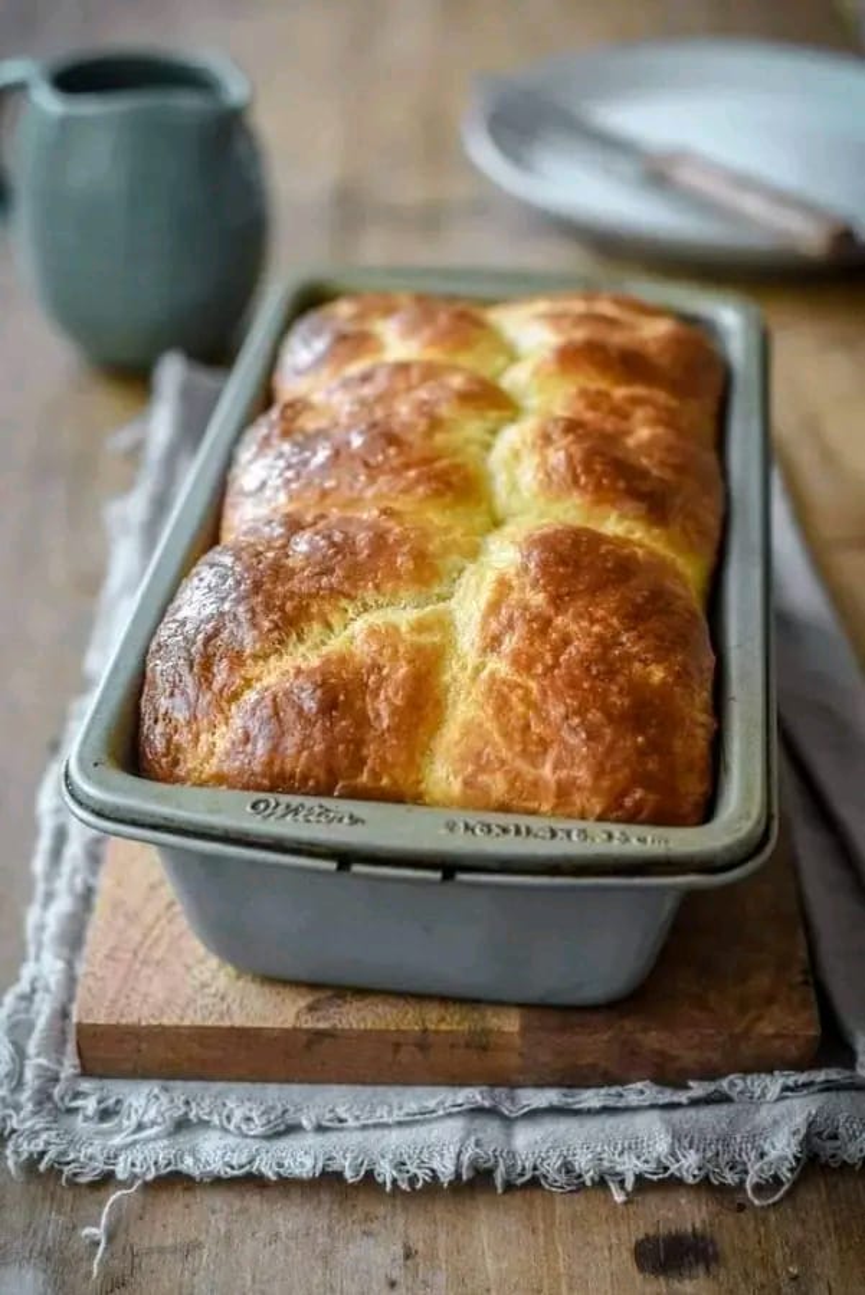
| distance between the wooden cutting board at pixel [444, 1042] and the knife at pixel [674, 170] (cm) | 43.9 |
| distance between the metal baking pan at pixel [451, 856] and the baked bread loaf at pixel [459, 566] (cm) | 9.2 |
| distance between the spot at pixel [377, 150] and the spot at pixel [387, 413] (cm) | 41.1 |
| distance between the spot at pixel [543, 547] and the spot at pixel [851, 1038] (cm) | 13.5 |
| the spot at pixel [851, 1038] camera range (cm) | 54.2 |
